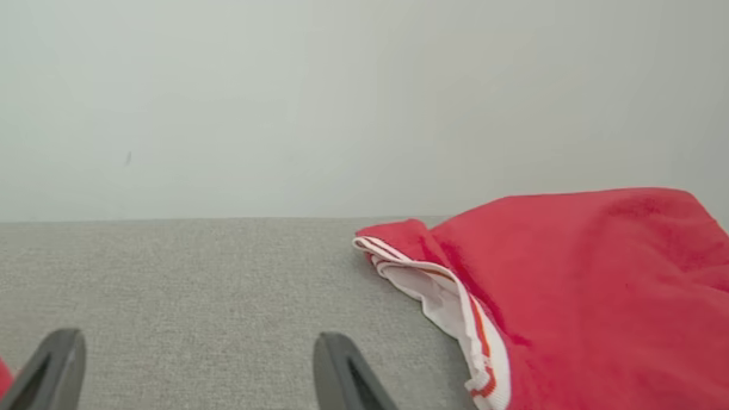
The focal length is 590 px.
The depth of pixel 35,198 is 610 mm.
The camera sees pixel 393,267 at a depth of 343 mm.
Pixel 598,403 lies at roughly 244 mm from the camera.
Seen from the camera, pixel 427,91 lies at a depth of 668 mm.
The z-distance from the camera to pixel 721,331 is 298 mm.
